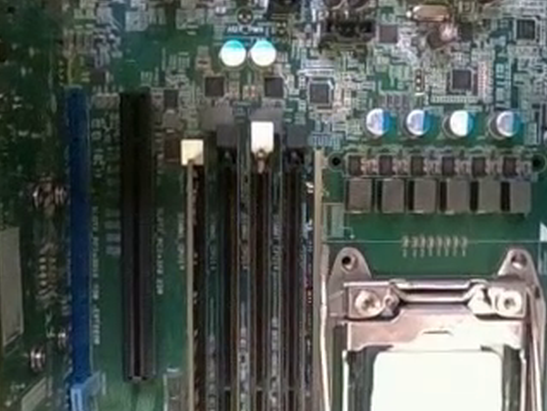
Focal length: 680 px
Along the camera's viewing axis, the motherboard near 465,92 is 22 cm out.
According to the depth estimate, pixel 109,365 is 22 cm from the camera.
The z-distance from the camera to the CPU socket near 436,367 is 22 cm.
